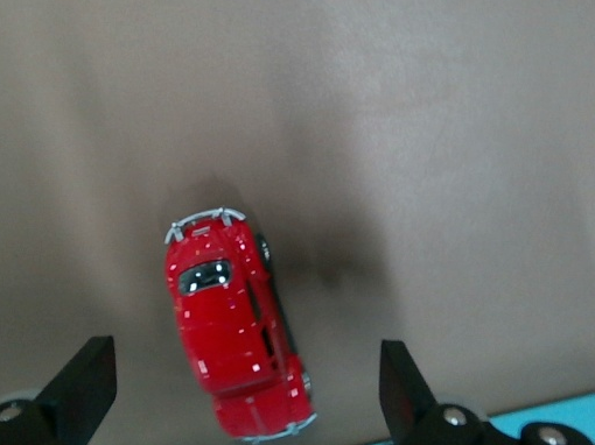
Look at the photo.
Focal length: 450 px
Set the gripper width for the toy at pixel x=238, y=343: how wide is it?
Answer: 0.046 m
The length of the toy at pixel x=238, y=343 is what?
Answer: 0.109 m
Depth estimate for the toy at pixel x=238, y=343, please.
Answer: 0.181 m
